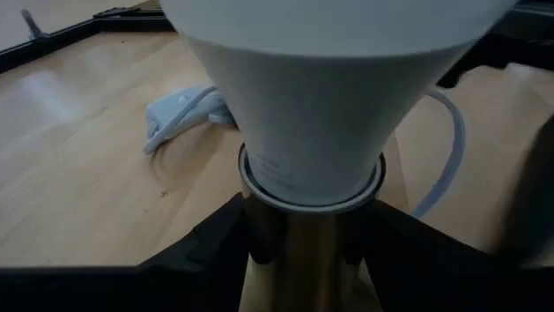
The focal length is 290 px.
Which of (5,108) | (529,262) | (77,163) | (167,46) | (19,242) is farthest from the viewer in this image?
(167,46)

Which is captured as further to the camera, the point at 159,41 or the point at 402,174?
the point at 159,41

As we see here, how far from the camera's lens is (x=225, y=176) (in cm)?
17.2

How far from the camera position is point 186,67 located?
0.310 metres

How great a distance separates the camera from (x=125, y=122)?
0.747ft

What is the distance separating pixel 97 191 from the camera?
0.553 feet

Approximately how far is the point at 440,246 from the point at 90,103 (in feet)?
0.958

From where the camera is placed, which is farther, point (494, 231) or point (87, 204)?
point (87, 204)

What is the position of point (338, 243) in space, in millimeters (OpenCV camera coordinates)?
(17, 25, 80)

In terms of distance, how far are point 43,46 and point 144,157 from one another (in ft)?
1.108

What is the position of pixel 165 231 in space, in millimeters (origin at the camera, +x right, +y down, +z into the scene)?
(-56, 38, 143)

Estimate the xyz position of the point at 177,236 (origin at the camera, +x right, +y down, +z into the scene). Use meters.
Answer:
(-0.049, 0.040, 0.140)

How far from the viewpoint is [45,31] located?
1.486 ft

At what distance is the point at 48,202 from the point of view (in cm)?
16.4

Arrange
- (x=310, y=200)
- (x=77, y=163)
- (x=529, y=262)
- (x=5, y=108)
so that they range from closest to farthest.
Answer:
(x=310, y=200), (x=529, y=262), (x=77, y=163), (x=5, y=108)

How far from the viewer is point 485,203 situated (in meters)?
0.143

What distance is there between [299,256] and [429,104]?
19.2cm

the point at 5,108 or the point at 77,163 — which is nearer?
the point at 77,163

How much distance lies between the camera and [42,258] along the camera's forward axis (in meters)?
0.136

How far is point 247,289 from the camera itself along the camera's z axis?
111 millimetres

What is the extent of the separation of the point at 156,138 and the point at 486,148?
21.3 cm

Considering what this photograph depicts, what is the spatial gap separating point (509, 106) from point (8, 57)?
0.527 metres
